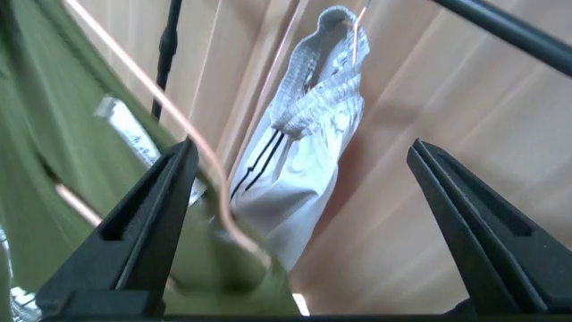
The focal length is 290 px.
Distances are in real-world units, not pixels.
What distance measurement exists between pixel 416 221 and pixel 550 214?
23.1cm

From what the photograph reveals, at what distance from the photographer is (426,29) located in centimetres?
47.4

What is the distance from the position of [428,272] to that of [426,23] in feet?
1.838

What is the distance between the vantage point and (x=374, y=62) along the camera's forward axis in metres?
0.544

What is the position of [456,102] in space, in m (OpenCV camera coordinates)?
(0.298, -0.106, 0.505)

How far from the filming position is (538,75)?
1.415 feet

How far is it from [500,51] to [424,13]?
0.128 metres

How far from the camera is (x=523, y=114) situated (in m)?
0.464

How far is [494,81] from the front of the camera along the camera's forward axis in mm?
462

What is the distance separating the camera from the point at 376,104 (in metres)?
0.580

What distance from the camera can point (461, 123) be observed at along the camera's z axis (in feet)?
1.697

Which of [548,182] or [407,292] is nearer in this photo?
[548,182]

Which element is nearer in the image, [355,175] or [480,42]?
[480,42]

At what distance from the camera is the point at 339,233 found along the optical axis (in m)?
0.815

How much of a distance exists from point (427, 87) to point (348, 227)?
417 millimetres

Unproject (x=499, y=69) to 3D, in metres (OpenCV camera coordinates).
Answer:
(0.335, -0.147, 0.451)

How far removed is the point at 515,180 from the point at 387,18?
0.364m

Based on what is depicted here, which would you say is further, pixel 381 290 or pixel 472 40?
pixel 381 290

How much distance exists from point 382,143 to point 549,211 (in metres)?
0.306

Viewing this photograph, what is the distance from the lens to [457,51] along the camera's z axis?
0.468 metres

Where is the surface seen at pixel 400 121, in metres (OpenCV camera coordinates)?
(0.227, -0.083, 0.571)
